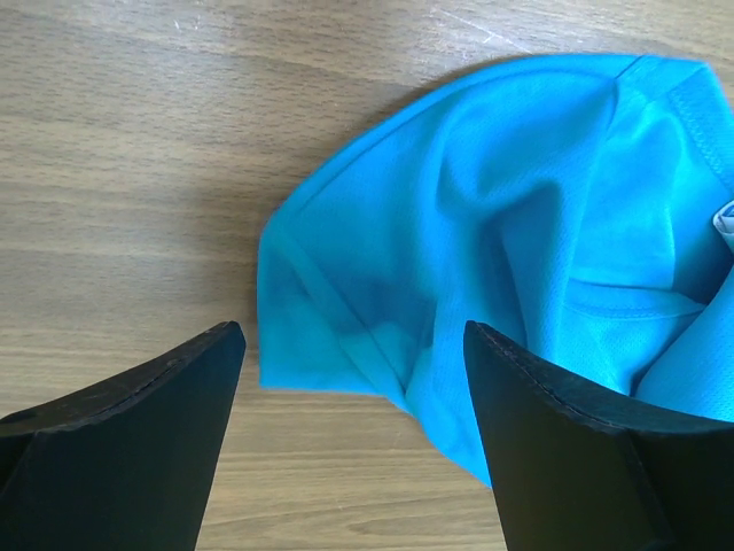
Let me check the distance from pixel (x=349, y=509) to pixel (x=539, y=484). [cm] Leave out the unit. Answer: 16.7
how far past pixel (x=102, y=194) is pixel (x=349, y=509), depth-wise
[cm] Leave out the unit. Answer: 8.6
Is it the case that pixel (x=194, y=18) is closer to the camera than pixel (x=539, y=484)? Answer yes or no. Answer: No.
Give me the depth of pixel (x=397, y=435). [cm] Leave out the unit. Answer: 20.9
i need the depth for pixel (x=560, y=61)
[cm] Leave out the unit. Answer: 14.4
